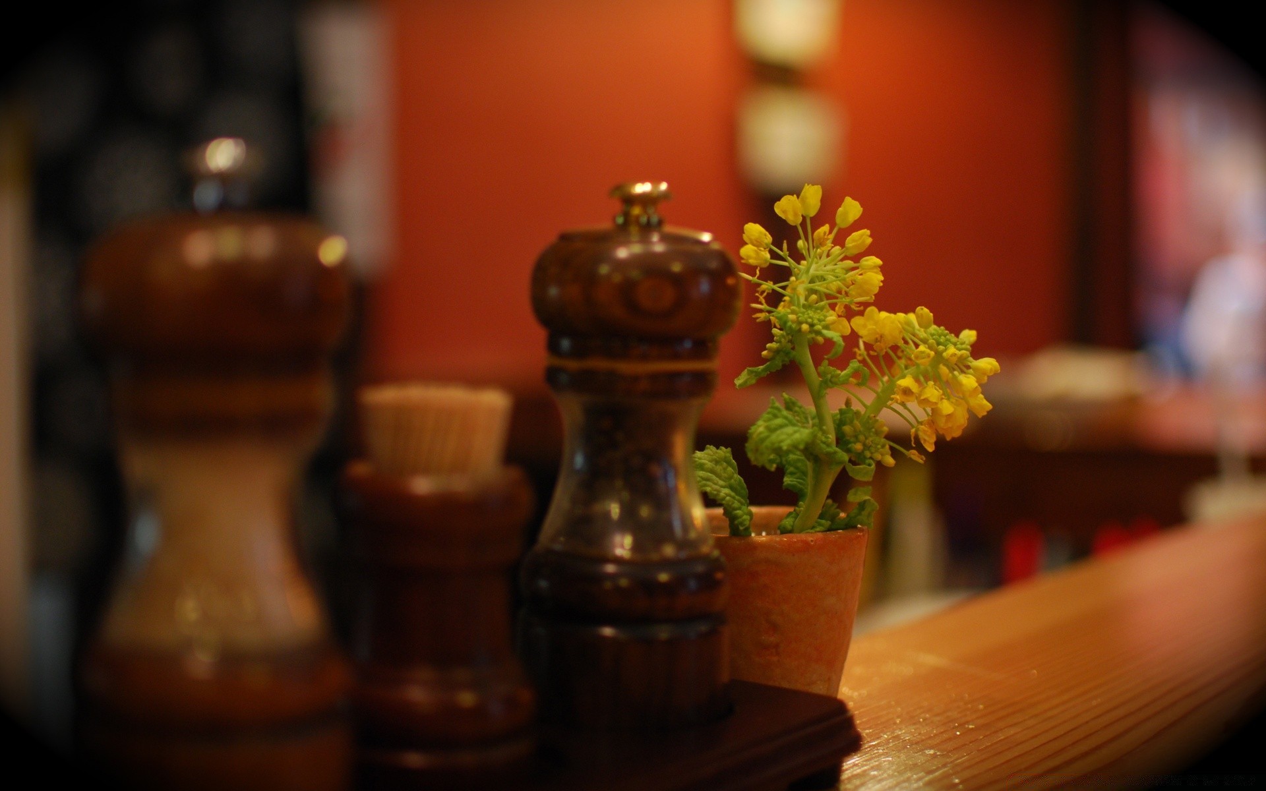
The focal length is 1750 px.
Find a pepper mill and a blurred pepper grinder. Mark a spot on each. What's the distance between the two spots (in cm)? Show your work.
Pepper mill: pixel (631, 474), depth ~ 45.7 cm
Blurred pepper grinder: pixel (218, 492), depth ~ 37.6 cm
Offset in the image plane ~ 8.9 cm
Depth offset = 45.7 - 37.6 = 8.1 cm
Total distance = sqrt(offset in the image plane**2 + depth offset**2) = sqrt(8.9**2 + 8.1**2) = 12.0 cm
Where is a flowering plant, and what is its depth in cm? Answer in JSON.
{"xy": [869, 375], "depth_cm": 52.7}
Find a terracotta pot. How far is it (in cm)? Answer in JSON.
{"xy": [790, 600], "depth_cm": 50.1}
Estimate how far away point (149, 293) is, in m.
0.368
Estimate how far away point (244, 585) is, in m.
0.376
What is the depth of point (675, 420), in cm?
46.1
